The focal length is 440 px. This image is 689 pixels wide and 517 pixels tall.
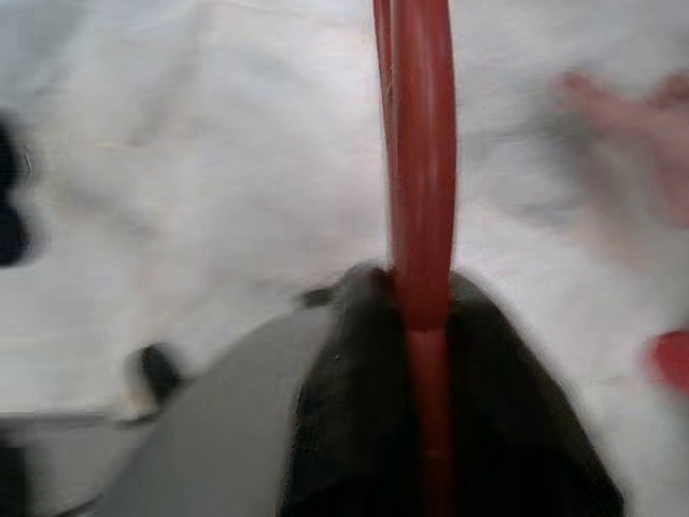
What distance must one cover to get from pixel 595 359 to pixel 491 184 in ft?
0.96

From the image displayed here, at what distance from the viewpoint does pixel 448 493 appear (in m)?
0.06

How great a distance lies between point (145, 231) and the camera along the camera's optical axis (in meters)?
0.66

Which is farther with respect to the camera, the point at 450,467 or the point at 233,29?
the point at 233,29

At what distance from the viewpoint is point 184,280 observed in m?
0.65

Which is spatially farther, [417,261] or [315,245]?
[315,245]

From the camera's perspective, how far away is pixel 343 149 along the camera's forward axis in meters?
0.64

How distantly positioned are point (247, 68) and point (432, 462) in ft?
2.23

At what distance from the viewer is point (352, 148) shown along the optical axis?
63.5 centimetres

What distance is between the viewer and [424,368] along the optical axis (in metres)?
0.07

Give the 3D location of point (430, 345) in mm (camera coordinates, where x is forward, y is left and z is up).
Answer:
(68, -13, -14)

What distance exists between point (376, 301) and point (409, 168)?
22mm

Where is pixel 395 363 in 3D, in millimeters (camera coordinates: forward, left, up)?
(61, -7, -15)

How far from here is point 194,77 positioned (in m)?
0.66

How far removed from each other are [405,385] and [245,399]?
0.04 metres

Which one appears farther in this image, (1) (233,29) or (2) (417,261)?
(1) (233,29)

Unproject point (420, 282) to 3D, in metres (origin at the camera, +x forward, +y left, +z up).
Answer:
(0.068, -0.012, -0.004)

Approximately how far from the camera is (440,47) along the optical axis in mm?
64

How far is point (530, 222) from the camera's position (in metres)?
0.63

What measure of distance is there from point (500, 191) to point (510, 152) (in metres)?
0.06

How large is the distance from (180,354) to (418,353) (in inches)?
25.60
